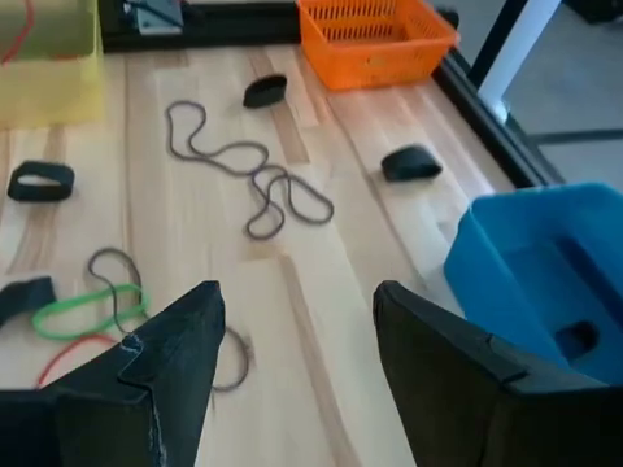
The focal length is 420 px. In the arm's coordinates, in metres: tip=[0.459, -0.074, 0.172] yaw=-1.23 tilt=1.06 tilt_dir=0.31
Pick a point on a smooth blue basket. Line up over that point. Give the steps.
Smooth blue basket: at (562, 261)
Spot straight below the gripper: (265, 455)
Offset right in the picture ≈ 0.242 m
Offset up in the picture ≈ 0.146 m
Picture right, in the arm's axes = (cos(yaw), sin(yaw)) = (cos(-1.23), sin(-1.23)) = (0.334, -0.942)
Picture up, in the arm's axes = (-sin(yaw), cos(yaw)) = (0.942, 0.334)
Move = offset right × picture right + offset up × picture up = 0.242 × (0.334, -0.942) + 0.146 × (0.942, 0.334) = (0.218, -0.179) m
New position = tip + move = (0.459, -0.074) + (0.218, -0.179) = (0.677, -0.253) m
Length of the move = √(0.218² + (-0.179)²) = 0.282 m
Lined up before the move (within 0.02 m)? 0.282 ≥ 0.02, so no
